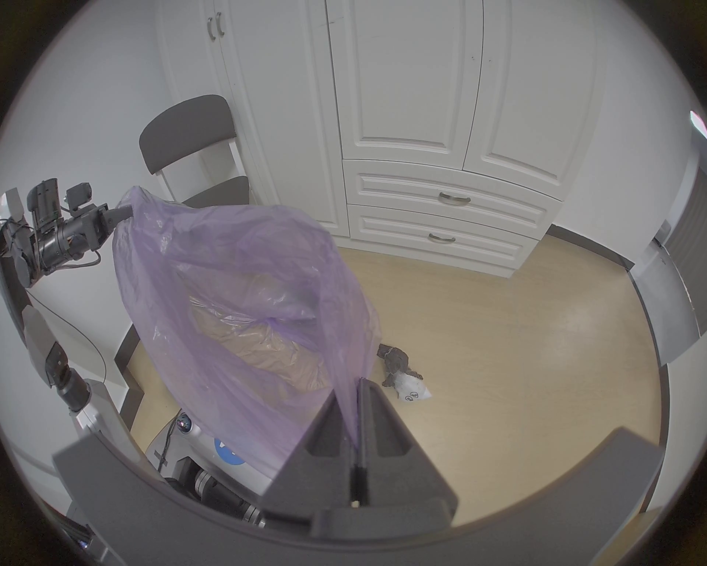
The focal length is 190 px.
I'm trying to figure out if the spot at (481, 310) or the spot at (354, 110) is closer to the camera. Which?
the spot at (354, 110)

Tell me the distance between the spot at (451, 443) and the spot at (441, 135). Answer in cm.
around 91.4 cm

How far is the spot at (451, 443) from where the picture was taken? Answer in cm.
around 43.3 cm

